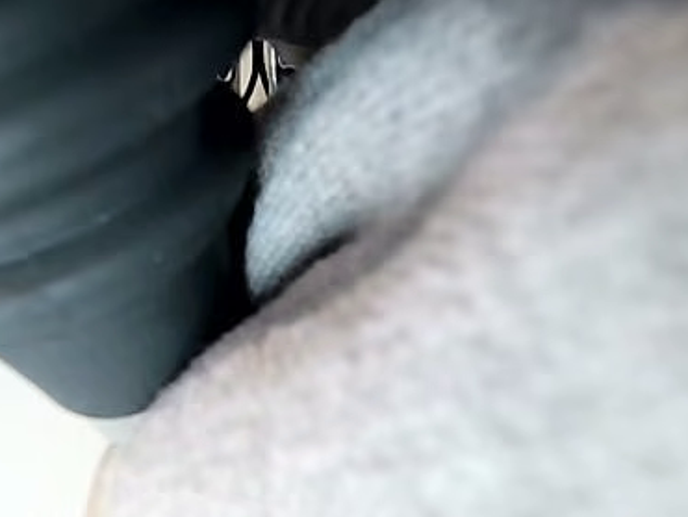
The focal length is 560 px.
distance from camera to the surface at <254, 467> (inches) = 2.7
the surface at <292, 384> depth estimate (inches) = 2.6
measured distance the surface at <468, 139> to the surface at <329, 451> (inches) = 1.5
